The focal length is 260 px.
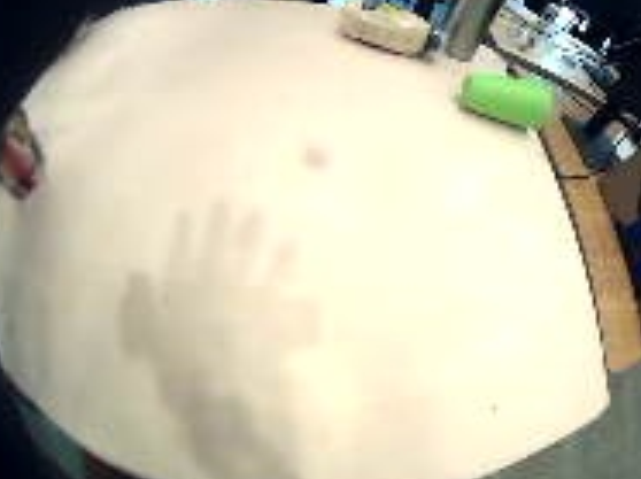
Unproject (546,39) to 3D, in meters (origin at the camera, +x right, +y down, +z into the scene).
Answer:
(0.785, -0.761, 0.577)

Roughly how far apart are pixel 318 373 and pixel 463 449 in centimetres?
15.5

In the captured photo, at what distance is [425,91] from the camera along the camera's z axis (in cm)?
34.1

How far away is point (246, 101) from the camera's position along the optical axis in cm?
30.9

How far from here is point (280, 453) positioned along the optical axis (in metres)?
0.187

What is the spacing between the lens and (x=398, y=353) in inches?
8.52

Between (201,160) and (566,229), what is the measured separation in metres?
0.469

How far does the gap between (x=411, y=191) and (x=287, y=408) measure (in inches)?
9.50

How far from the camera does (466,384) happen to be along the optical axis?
204 mm

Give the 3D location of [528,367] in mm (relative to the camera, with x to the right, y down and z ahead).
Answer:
(206, 141, 206)

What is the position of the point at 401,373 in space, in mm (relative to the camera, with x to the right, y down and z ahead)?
(64, 118, 210)

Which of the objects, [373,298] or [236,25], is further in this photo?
[236,25]

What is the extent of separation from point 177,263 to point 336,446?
0.205 metres

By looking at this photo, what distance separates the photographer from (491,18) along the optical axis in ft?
1.034

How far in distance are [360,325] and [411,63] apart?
0.411 meters

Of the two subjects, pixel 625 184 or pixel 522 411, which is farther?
pixel 625 184

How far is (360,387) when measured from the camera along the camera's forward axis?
0.679 ft

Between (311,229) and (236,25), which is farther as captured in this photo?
(236,25)

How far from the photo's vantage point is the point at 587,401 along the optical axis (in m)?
0.183

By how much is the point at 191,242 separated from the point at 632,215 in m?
0.691

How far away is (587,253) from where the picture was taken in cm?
28.4
